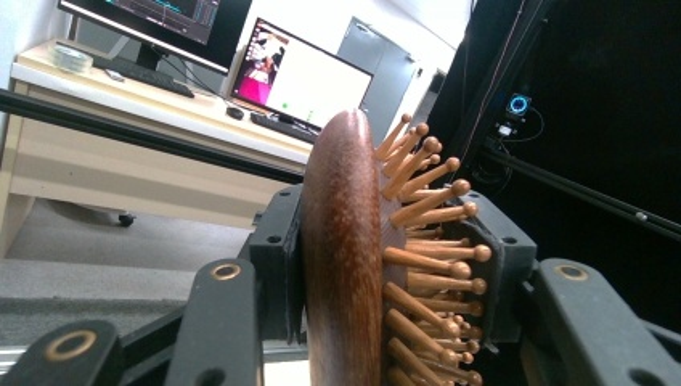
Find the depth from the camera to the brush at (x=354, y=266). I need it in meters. 0.07 m
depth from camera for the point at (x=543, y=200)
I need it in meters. 1.23 m
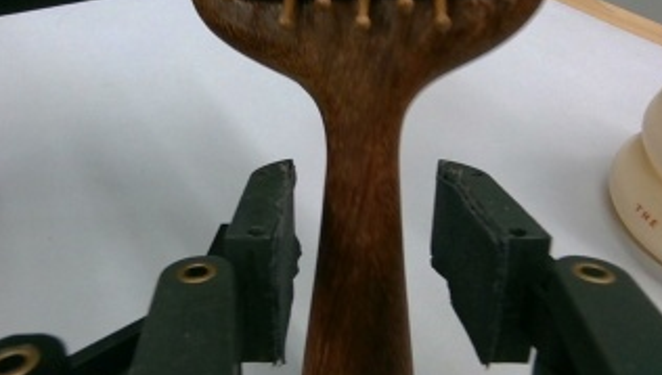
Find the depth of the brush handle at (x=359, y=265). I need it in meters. 0.08 m
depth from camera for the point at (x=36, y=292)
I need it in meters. 0.19 m
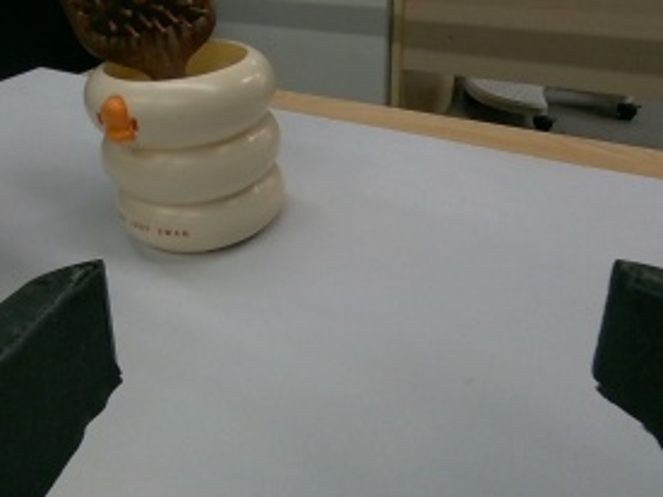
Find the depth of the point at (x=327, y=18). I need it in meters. 1.50 m
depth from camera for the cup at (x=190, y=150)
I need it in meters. 0.26 m
